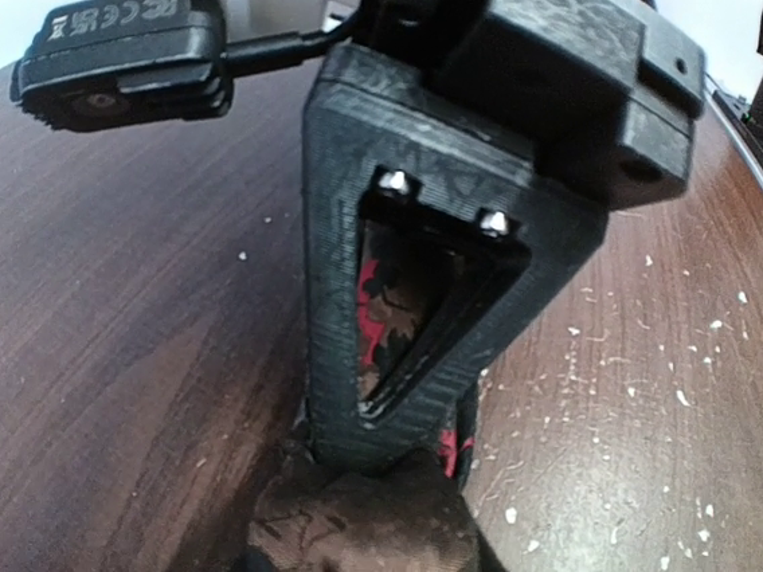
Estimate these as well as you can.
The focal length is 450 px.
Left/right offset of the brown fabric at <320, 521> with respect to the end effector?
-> 0.8 cm left
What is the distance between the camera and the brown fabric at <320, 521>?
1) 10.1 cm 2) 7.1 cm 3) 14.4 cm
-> 2) 7.1 cm
